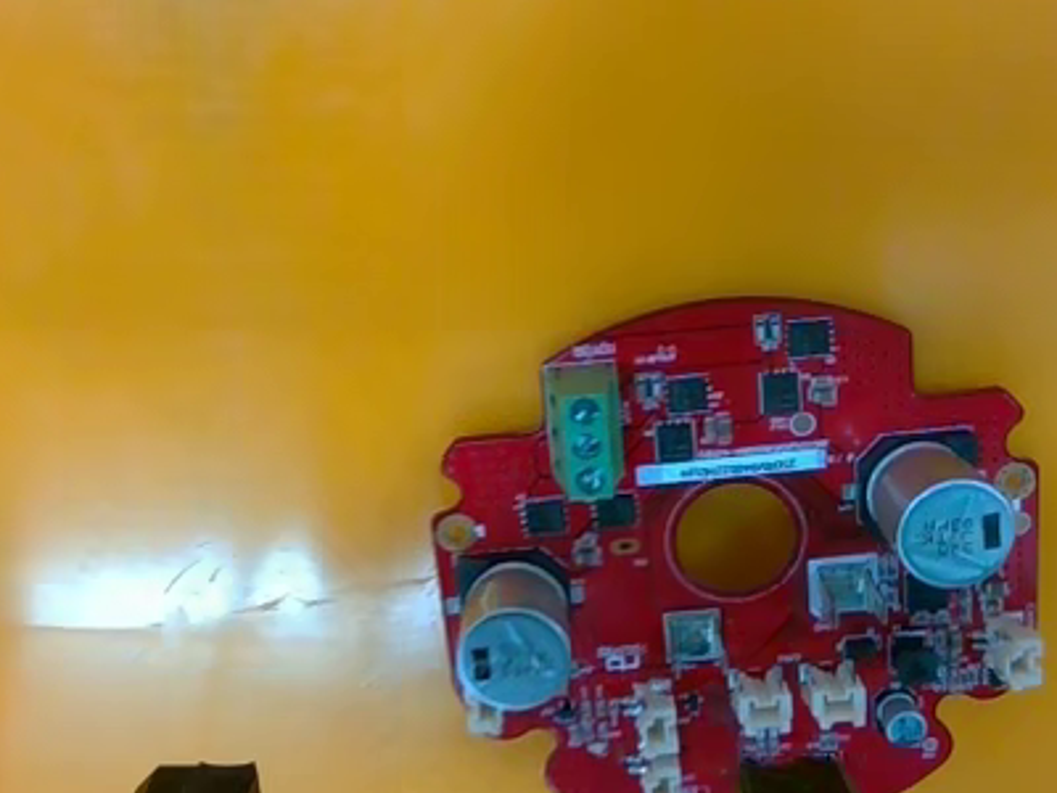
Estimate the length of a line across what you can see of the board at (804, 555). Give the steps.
True size ≈ 9.3 cm
Endpoints: (444, 607), (1038, 522)
Apparent size = √((1038 − 444)² + (607 − 522)²) = 600 px
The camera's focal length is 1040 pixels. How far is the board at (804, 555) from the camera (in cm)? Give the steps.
Depth = focal length × true size / apparent size = 1040 × 9.3 / 600 = 16.1 cm
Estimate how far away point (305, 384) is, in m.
0.158
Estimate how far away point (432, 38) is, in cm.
13.8
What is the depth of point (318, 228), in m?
0.148
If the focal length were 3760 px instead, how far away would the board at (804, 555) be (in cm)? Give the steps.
Depth = focal length × true size / apparent size = 3760 × 9.3 / 600 = 58.3 cm
